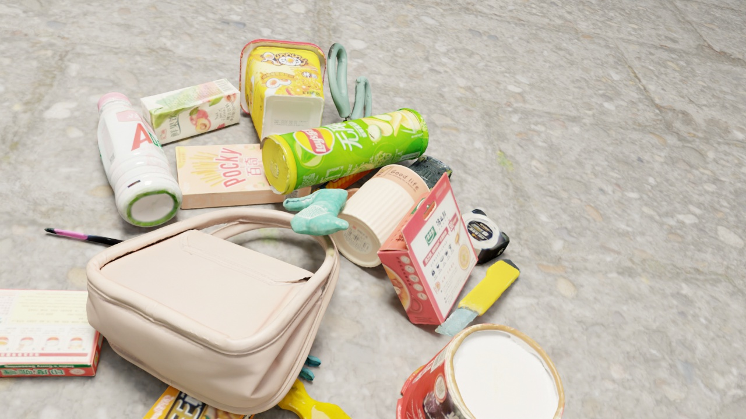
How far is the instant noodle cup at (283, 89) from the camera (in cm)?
71.1
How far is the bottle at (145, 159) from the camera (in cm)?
62.8
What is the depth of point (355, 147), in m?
0.64
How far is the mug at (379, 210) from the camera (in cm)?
64.6
